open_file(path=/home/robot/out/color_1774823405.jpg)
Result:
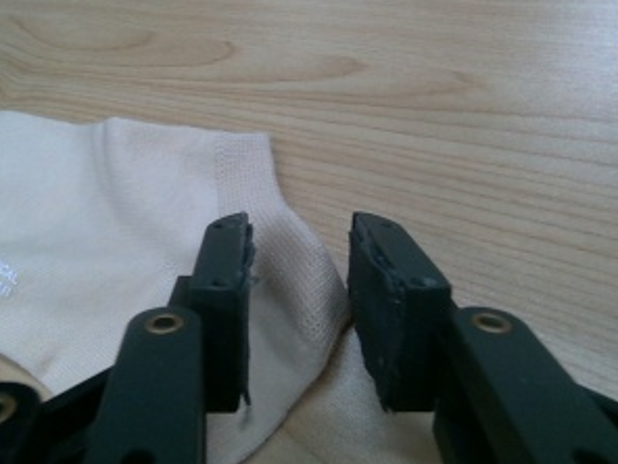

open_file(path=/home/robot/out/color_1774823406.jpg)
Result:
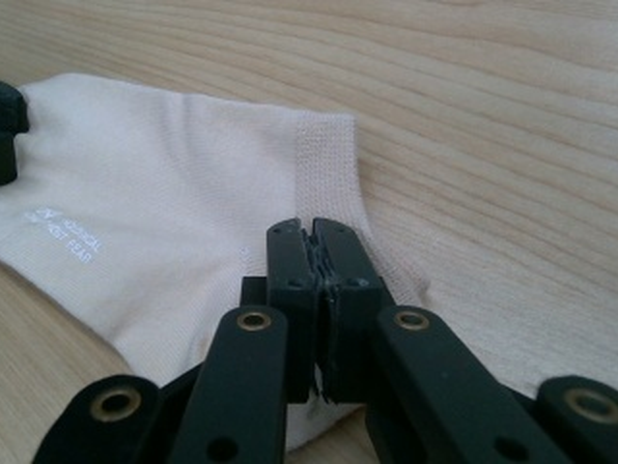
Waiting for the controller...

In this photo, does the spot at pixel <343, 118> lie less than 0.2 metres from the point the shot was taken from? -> Yes
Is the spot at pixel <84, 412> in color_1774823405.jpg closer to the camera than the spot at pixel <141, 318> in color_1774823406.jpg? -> Yes
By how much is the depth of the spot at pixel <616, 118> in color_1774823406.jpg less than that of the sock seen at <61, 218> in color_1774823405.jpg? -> 0.022 metres
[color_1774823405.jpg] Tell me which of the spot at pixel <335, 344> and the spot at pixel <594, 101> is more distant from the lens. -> The spot at pixel <594, 101>
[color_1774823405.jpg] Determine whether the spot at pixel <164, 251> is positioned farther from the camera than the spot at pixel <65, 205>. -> No
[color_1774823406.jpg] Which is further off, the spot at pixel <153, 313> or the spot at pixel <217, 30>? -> The spot at pixel <217, 30>
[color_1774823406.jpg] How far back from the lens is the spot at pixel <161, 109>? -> 0.147 metres
